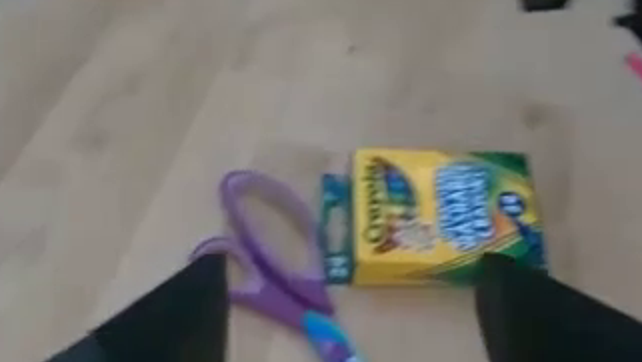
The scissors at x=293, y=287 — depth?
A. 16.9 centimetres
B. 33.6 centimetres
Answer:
B.
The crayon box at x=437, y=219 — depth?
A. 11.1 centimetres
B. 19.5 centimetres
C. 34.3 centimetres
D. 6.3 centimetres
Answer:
C.
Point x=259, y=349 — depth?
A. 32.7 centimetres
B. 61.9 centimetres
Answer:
A.
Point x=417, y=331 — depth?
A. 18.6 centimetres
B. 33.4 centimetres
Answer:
B.
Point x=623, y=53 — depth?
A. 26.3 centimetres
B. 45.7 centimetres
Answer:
B.
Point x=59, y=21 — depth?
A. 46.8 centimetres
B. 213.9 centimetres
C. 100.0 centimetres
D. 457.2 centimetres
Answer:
A.
